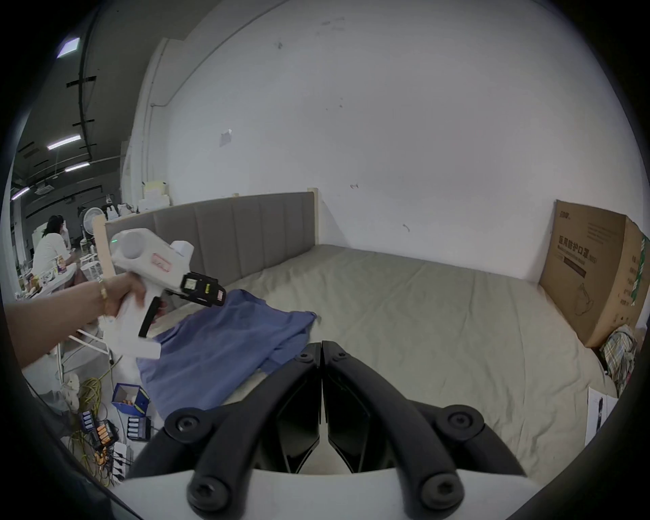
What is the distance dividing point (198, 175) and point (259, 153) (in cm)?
142.0

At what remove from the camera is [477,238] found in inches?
31.88

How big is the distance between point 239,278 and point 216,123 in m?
2.242

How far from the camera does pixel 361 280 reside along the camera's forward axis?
818 millimetres

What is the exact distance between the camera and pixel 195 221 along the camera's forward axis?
0.566 meters

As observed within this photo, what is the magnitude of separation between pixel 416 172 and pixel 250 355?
1100 mm

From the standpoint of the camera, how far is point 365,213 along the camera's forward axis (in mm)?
1143

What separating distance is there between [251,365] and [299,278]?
19.39 inches

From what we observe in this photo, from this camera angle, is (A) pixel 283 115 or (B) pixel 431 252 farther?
(A) pixel 283 115

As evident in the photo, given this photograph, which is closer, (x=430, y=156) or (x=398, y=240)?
(x=430, y=156)

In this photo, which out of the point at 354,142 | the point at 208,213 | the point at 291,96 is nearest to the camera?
the point at 208,213

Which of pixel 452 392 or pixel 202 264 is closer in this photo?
pixel 452 392

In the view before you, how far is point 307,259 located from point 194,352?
781 millimetres

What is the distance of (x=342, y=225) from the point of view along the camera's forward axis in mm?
1257

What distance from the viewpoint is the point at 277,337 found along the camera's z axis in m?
0.473

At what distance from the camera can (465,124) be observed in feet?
2.143

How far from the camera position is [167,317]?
1.674ft

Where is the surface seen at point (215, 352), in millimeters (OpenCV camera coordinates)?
(-277, 231, 400)

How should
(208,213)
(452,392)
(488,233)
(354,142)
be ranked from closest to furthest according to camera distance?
(452,392), (208,213), (488,233), (354,142)

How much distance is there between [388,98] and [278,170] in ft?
3.259

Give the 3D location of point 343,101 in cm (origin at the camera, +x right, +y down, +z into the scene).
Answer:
(12.3, -103.7, 97.6)

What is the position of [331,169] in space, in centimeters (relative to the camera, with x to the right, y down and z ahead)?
(4.4, -60.0, 118.4)

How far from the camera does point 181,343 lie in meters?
0.400
